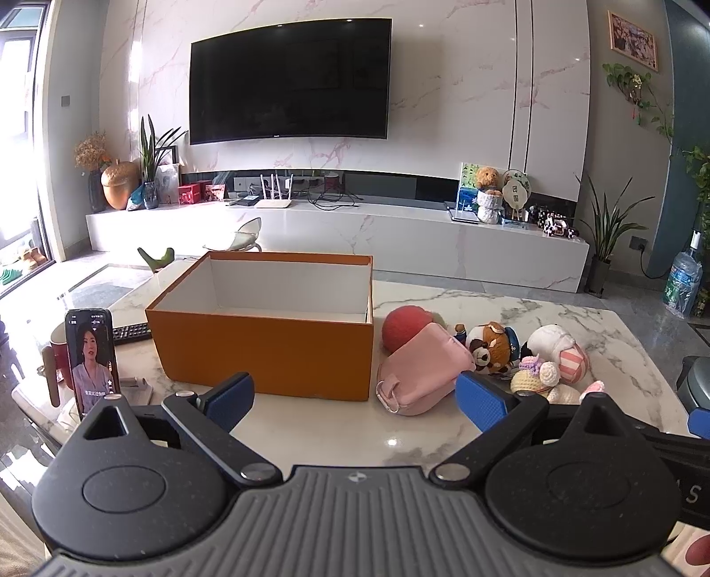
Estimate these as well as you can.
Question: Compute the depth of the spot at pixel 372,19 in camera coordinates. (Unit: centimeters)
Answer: 125

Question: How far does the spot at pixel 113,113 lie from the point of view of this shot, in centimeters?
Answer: 173

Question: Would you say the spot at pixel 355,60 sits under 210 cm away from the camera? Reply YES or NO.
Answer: YES

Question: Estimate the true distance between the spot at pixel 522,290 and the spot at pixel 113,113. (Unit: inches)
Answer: 121

